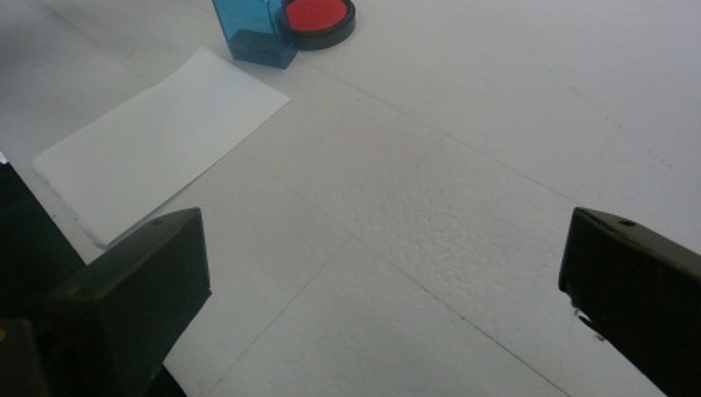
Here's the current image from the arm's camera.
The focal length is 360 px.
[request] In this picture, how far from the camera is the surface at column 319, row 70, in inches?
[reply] 10.8 inches
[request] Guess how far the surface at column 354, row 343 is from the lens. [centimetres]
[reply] 16.7 centimetres
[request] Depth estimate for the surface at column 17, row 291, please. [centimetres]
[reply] 19.6 centimetres
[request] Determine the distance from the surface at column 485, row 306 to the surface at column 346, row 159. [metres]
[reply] 0.115 metres
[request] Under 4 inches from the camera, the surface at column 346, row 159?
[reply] nope
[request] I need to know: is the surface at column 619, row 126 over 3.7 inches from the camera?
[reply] yep
